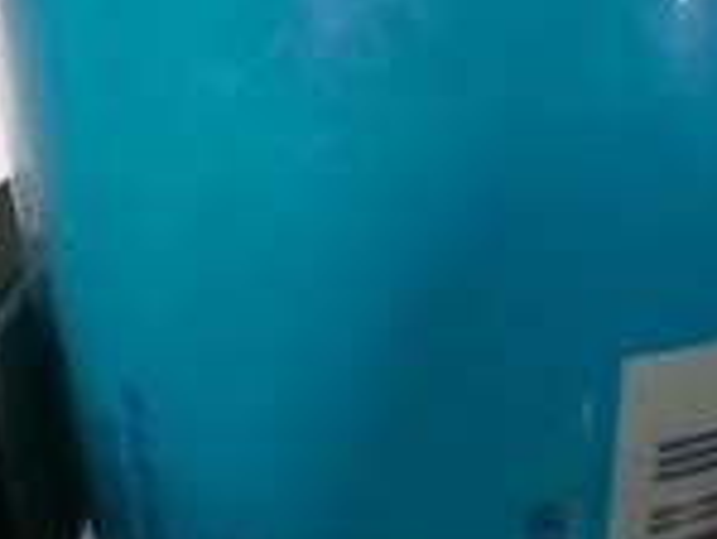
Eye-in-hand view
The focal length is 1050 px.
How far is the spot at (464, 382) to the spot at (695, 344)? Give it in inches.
They're about 0.6in apart.
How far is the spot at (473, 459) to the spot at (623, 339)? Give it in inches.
They're about 0.5in apart.
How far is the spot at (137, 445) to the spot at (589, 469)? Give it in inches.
They're about 1.2in apart.
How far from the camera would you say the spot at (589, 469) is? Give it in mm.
Depth: 65mm.
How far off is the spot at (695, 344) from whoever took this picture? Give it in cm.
Its depth is about 6.3cm.
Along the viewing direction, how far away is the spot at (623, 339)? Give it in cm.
I'd estimate 6.1cm.
